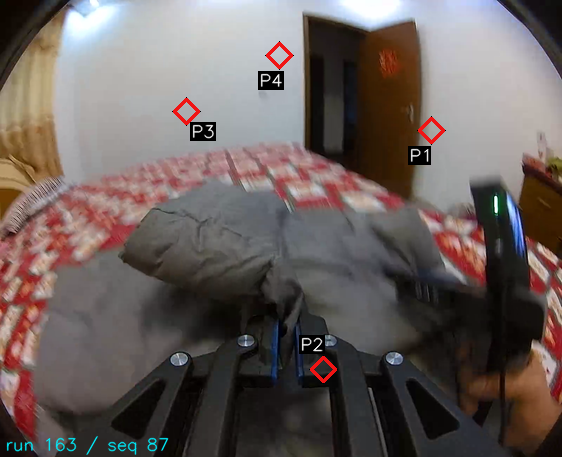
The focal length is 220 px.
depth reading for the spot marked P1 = 1.45 m
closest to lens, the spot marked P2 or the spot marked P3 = the spot marked P2
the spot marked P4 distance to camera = 1.56 m
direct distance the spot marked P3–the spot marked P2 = 2.22 m
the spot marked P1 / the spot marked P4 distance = 1.65 m
